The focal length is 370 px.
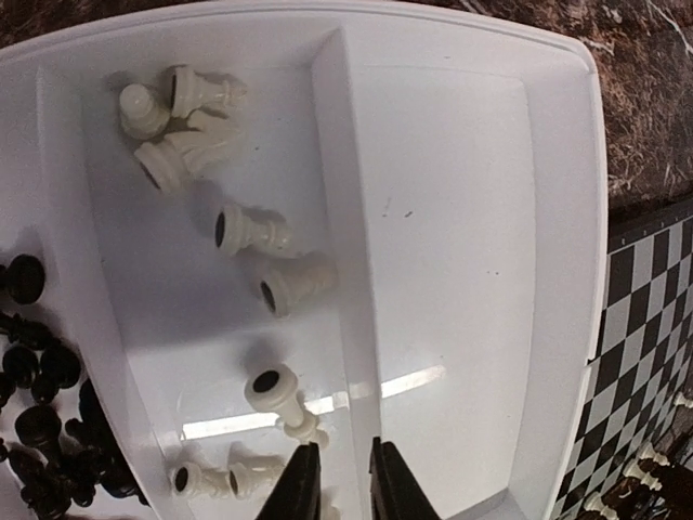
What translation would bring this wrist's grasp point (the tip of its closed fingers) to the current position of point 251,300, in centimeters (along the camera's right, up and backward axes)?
(-3.1, 4.1, -3.0)

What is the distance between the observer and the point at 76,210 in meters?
0.09

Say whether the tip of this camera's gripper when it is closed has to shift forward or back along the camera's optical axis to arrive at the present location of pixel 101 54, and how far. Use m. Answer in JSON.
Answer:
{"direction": "back", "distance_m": 0.022}

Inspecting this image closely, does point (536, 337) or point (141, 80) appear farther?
point (536, 337)

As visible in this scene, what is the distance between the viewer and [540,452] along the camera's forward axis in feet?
0.55

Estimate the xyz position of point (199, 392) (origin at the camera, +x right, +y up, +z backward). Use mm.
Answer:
(-49, -47, -122)

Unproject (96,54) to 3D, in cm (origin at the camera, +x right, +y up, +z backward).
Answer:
(-6.0, 5.2, -6.9)

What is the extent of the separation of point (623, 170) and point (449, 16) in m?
0.18

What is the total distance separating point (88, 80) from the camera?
0.267 ft

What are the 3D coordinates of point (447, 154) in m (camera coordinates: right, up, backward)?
(0.043, 0.041, -0.135)

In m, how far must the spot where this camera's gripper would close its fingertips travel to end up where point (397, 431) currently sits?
0.07

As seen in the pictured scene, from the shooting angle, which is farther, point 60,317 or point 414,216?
point 414,216

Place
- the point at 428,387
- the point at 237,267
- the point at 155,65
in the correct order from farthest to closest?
the point at 428,387 > the point at 237,267 > the point at 155,65

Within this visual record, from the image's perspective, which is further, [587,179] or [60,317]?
[587,179]

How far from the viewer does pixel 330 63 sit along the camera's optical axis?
98 mm

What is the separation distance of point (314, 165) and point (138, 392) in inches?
3.96

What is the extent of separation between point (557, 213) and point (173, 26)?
0.16 meters

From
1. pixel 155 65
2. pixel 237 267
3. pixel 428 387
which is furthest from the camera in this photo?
pixel 428 387

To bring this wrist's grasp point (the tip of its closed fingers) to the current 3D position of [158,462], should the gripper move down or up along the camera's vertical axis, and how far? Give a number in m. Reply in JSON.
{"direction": "down", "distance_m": 0.020}

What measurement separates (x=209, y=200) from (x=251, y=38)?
5.1cm

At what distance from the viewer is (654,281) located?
0.631ft

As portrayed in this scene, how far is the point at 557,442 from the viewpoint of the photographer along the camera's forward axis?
0.15 m

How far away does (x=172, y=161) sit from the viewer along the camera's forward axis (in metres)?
0.10

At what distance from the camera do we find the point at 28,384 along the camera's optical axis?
0.09 metres

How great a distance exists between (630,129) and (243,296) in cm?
25.4

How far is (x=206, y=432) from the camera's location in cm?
12.5

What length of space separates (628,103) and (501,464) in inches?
9.65
